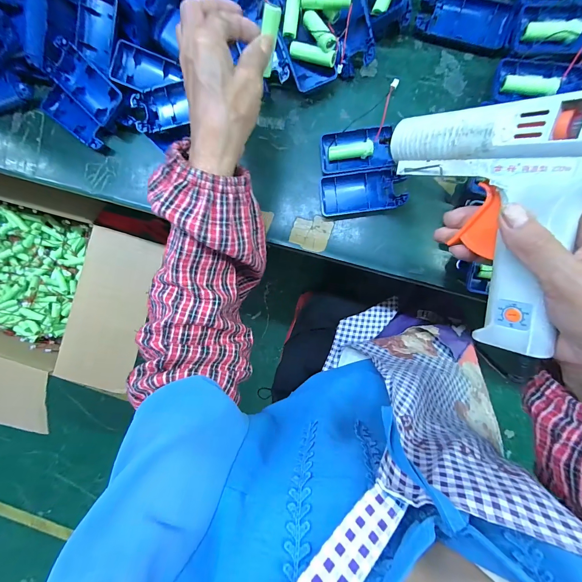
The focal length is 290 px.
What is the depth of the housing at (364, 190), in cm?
32.4
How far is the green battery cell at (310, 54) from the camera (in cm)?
30.0
